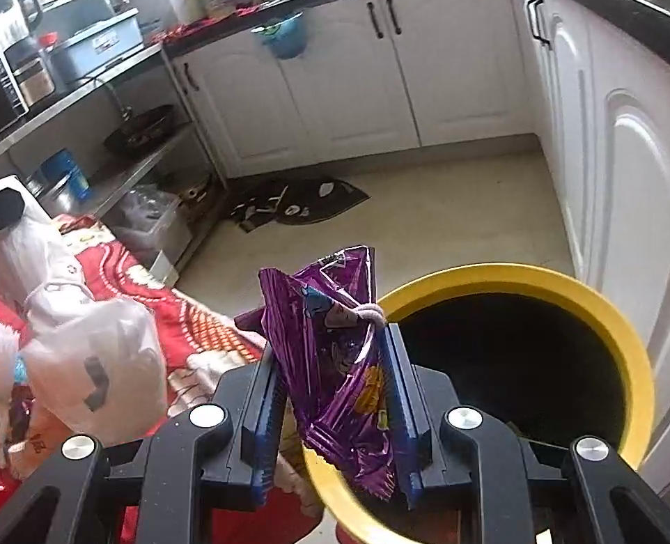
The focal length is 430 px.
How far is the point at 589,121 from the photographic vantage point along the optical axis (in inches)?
20.73

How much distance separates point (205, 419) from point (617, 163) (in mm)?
523

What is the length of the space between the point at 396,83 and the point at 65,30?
128.6 cm

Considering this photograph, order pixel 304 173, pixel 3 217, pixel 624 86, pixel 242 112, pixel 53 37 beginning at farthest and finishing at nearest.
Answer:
1. pixel 304 173
2. pixel 242 112
3. pixel 53 37
4. pixel 624 86
5. pixel 3 217

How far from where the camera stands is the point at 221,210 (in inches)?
67.73

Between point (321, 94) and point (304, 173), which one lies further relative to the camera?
point (304, 173)

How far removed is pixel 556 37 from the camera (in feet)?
2.075

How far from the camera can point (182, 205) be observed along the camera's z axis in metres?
1.487

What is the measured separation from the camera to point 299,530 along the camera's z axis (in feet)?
0.940

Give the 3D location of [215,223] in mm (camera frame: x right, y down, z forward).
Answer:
(-494, -194, 1716)

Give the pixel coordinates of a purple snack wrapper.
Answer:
(339, 364)

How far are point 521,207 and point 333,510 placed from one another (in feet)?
3.802

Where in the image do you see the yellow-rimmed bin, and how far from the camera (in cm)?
(519, 372), 40.5 cm

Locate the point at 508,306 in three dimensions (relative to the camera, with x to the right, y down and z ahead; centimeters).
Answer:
(16.2, 3.4, 37.7)

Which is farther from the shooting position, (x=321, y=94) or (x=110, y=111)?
(x=110, y=111)

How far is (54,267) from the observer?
0.171 metres

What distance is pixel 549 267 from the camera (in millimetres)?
1009

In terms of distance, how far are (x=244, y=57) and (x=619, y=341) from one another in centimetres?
148.3

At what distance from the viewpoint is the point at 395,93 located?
135.8 centimetres
